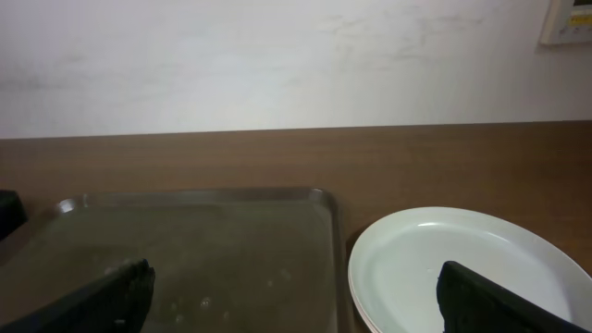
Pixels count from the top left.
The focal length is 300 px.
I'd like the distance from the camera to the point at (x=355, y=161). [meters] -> about 0.493 meters
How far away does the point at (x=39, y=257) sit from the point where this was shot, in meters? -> about 0.350 meters
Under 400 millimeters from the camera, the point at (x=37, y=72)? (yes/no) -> no
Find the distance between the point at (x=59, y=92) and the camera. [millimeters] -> about 649 millimeters
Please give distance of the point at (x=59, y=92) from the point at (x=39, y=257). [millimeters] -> about 453 millimeters
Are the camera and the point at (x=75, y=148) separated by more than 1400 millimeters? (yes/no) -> no
